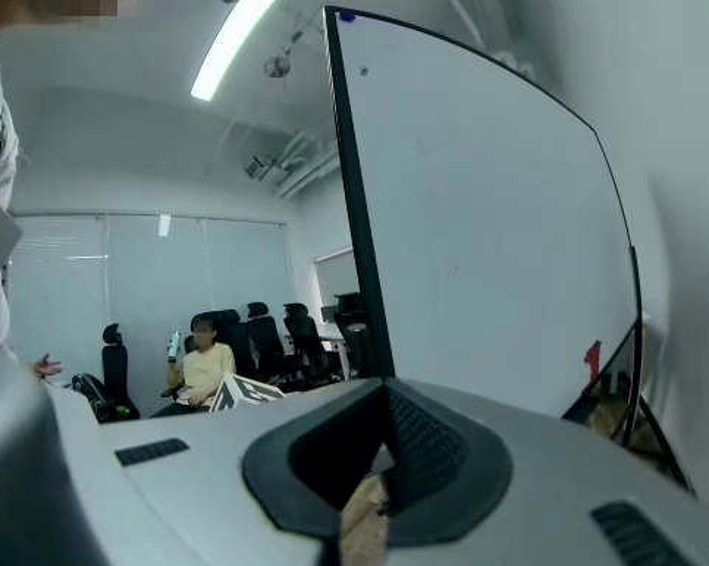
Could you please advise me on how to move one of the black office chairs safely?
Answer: Hold it firmly by the backrest and roll it slowly, keeping the path ahead clear.
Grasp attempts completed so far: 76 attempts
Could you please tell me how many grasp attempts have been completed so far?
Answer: So far, 76 grasp attempts have been completed.
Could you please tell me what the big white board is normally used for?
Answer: It is normally used for writing or drawing with dry-erase markers so that others can see.
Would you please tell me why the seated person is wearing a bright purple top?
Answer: The seated person's top is actually pale yellow rather than bright purple.
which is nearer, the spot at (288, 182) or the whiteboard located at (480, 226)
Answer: whiteboard located at (480, 226)
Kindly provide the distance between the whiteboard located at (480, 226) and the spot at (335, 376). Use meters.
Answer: 2.31
